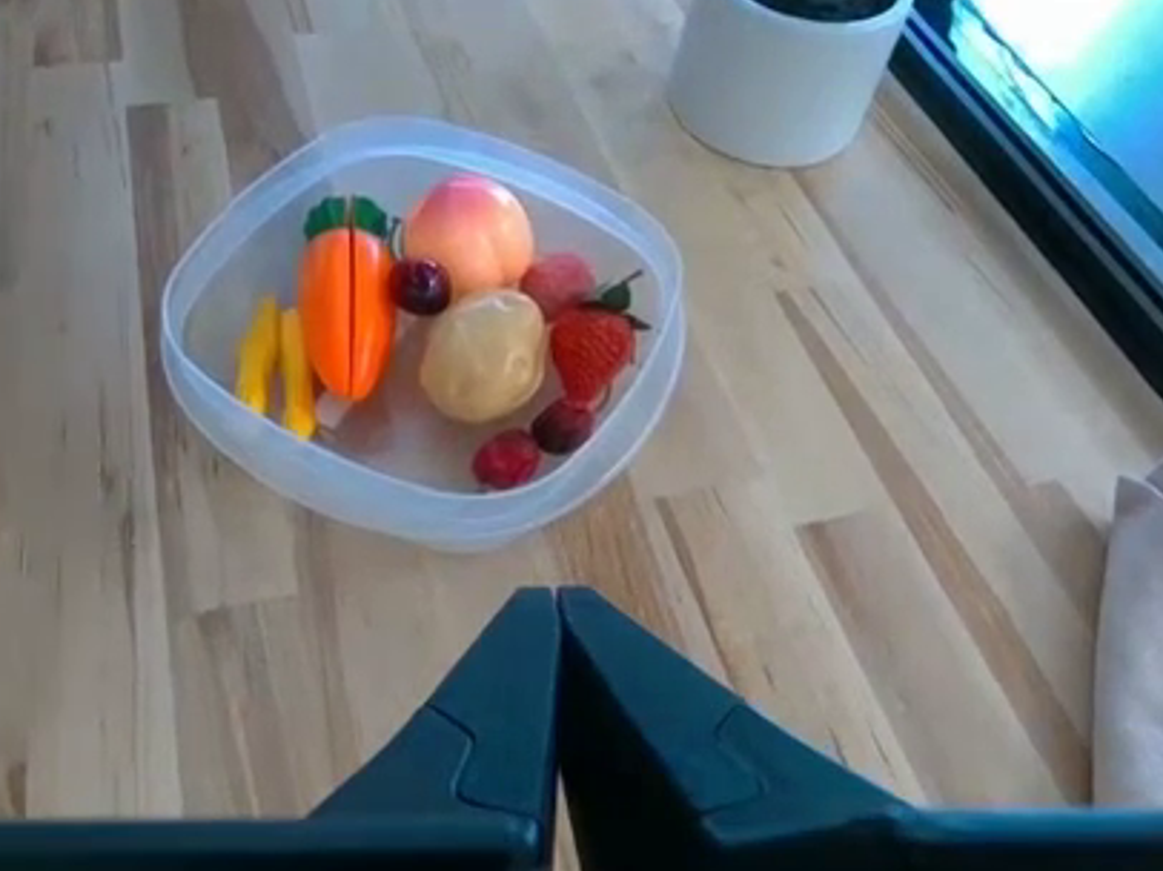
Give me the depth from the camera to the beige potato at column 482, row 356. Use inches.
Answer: 13
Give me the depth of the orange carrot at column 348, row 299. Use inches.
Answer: 14
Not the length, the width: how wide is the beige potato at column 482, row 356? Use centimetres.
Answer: 5
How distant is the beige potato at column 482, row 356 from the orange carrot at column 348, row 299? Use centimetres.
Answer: 6
